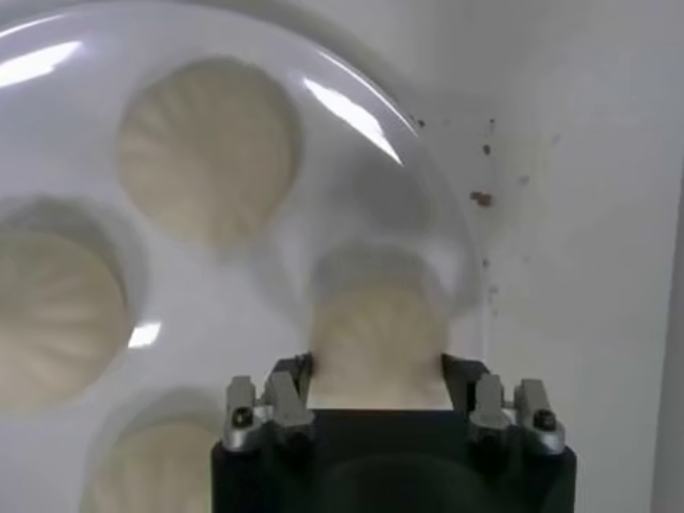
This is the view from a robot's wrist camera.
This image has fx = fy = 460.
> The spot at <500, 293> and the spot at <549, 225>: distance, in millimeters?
55 mm
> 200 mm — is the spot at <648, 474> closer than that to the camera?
no
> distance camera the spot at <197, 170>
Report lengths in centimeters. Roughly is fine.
22 cm
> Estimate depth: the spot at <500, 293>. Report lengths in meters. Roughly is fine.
0.29 m
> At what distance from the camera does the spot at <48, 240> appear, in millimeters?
215 mm
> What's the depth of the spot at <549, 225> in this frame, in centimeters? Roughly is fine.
29 cm
